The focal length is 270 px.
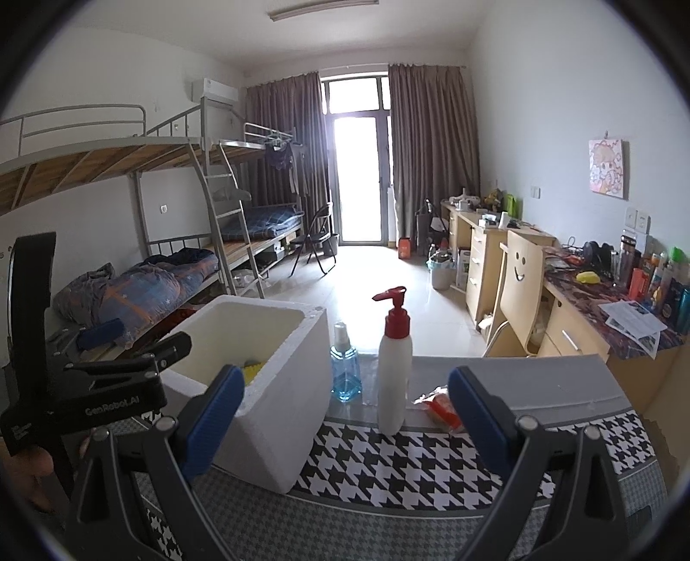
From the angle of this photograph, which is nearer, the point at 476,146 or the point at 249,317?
the point at 249,317

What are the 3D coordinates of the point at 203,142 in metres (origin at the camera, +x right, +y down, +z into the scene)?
(-1.045, -1.119, 1.507)

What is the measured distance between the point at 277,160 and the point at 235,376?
3.004m

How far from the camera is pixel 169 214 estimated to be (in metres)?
2.322

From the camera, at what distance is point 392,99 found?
9.276ft

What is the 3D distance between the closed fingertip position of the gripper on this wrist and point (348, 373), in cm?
24.8

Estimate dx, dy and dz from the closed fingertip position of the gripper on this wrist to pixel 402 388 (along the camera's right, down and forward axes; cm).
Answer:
(6.4, 7.1, 15.4)

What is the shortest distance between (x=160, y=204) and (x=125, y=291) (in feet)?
5.557

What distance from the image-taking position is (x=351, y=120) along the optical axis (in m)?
3.232

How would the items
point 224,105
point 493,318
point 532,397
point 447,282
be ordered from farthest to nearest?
point 224,105
point 447,282
point 493,318
point 532,397

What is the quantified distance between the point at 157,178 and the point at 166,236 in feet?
2.137

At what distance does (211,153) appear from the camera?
6.070ft

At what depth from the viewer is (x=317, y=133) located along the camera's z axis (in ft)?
10.558

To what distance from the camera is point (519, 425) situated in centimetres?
6.5

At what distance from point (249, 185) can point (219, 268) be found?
2.384 m

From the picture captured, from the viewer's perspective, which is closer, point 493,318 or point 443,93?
point 493,318

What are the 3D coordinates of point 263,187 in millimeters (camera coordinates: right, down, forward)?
(-1252, -1634, 3678)

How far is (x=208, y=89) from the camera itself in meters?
2.232

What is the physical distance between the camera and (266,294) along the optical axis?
258.1cm

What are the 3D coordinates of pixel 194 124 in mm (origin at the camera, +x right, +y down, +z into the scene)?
(-1830, -2044, 2320)

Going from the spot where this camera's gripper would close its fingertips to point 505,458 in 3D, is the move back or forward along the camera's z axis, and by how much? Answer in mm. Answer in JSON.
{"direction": "back", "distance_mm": 70}

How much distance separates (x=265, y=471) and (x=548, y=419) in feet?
1.287

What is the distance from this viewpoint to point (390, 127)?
3.160 m

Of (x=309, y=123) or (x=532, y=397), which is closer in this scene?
(x=532, y=397)

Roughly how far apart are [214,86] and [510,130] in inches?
137.55

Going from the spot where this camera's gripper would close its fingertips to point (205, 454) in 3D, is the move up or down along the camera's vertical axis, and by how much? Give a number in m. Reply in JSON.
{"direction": "down", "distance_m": 0.019}

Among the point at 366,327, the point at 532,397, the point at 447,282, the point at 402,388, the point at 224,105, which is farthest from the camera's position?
the point at 224,105
